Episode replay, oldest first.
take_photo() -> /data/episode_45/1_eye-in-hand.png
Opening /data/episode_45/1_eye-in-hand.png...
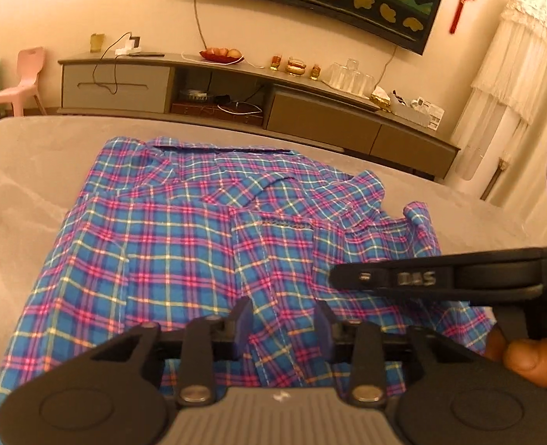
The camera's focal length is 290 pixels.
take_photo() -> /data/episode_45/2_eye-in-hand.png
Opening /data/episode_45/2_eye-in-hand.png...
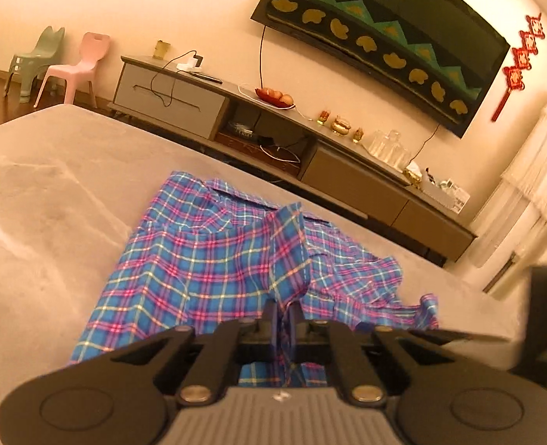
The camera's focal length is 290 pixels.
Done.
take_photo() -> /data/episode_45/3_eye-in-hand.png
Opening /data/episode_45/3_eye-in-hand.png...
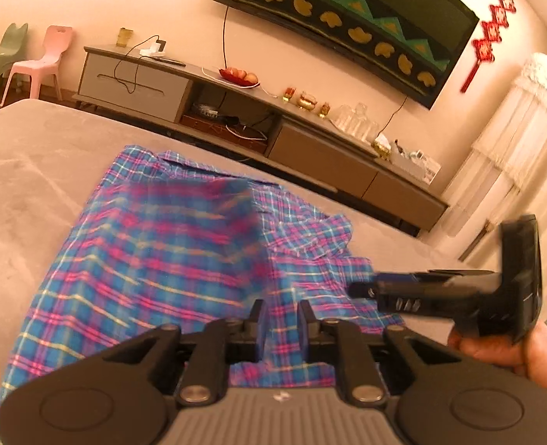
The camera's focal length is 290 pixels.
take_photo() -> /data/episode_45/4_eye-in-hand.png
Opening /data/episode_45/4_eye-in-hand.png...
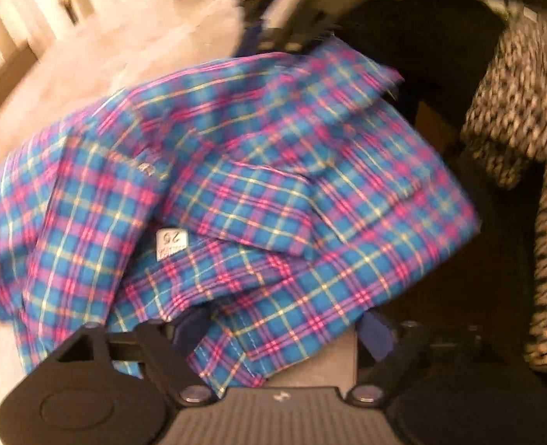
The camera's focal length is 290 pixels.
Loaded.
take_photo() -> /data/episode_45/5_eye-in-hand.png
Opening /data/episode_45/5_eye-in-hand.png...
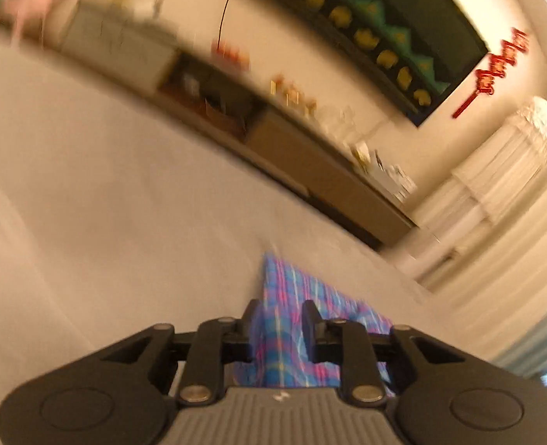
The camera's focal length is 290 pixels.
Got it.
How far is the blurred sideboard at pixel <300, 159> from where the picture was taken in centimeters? roughly 139.6cm
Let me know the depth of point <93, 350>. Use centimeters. roughly 12.0cm
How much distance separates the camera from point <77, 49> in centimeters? roughly 96.2cm
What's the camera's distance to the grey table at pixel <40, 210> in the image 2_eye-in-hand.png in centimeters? roughly 19.9cm
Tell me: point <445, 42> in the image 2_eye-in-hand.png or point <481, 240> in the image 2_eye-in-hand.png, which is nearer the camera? point <445, 42> in the image 2_eye-in-hand.png
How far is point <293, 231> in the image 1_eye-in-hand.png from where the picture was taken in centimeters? roughly 22.9cm
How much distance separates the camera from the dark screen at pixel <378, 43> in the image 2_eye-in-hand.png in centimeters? roughly 129.0cm
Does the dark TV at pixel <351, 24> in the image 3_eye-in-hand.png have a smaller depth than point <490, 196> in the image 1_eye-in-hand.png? yes
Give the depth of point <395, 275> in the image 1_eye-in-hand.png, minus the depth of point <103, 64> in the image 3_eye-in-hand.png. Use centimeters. -101.1cm
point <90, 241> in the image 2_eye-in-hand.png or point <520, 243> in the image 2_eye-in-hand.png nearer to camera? point <90, 241> in the image 2_eye-in-hand.png
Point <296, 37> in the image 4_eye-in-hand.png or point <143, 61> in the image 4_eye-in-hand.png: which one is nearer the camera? point <296, 37> in the image 4_eye-in-hand.png
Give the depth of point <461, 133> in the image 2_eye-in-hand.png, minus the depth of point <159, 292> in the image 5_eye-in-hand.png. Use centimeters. 128.8cm
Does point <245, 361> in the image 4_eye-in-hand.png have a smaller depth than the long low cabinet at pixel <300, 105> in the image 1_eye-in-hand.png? yes
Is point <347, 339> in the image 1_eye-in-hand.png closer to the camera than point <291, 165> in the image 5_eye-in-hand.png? yes
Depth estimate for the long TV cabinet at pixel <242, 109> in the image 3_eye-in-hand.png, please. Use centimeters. roughly 156.6cm
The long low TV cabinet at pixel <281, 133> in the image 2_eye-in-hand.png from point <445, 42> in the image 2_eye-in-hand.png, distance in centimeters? roughly 116.6cm
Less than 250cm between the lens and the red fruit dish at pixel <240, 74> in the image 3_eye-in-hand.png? yes
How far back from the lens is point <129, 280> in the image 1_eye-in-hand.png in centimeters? roughly 15.5cm
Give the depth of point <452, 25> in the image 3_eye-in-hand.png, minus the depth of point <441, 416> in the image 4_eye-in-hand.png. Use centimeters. 115.4cm
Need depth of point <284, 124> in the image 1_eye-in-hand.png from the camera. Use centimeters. roughly 135.8cm
